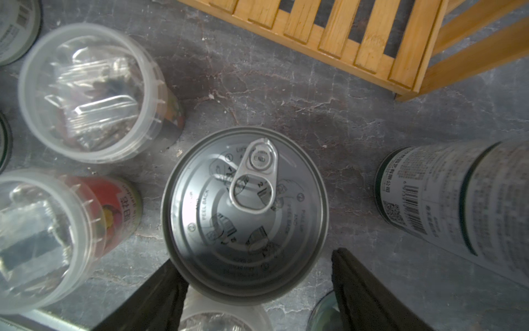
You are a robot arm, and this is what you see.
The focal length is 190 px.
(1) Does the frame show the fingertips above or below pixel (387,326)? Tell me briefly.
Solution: In the frame, the fingertips are above pixel (387,326).
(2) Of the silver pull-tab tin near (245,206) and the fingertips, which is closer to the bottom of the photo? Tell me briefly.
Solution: The fingertips are nearer the bottom of the photo than the silver pull-tab tin near (245,206).
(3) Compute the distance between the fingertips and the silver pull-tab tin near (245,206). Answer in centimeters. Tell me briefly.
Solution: Around 3.4cm to the silver pull-tab tin near (245,206).
